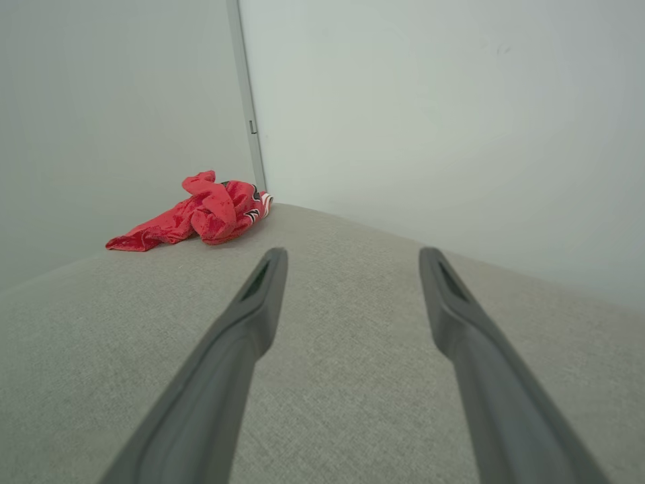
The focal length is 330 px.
Question: In the actual world, the spot at (441,316) is how far from the garment located at (198,212) (metres)? Round it.
Answer: about 0.43 m

Question: As seen in the photo, which lies farther from the camera: the spot at (441,316) or the spot at (25,199)?
Answer: the spot at (25,199)

Question: What's the distance to the garment located at (198,212) from the camera position (metres)? Round it.
Answer: about 0.45 m

Question: Out of the spot at (117,337) and the spot at (365,259), which is closer in?
Answer: the spot at (117,337)

Question: depth of the spot at (146,378)
I need it in metres. Round it.
Answer: about 0.26 m

Question: what depth is the spot at (521,40) at
I need it in metres. Round it.
Answer: about 0.42 m

Question: Please report the distance between the lens and the spot at (518,173). I need it in metres. Round it.
Answer: about 0.48 m

